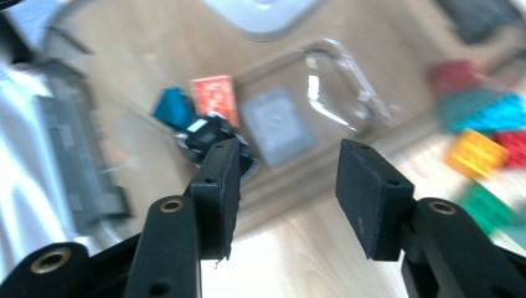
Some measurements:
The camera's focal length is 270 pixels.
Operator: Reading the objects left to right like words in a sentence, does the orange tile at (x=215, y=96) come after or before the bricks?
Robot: before
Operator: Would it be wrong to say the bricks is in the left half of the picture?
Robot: yes
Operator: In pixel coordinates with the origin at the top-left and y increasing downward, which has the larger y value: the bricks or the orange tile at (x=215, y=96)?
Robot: the bricks
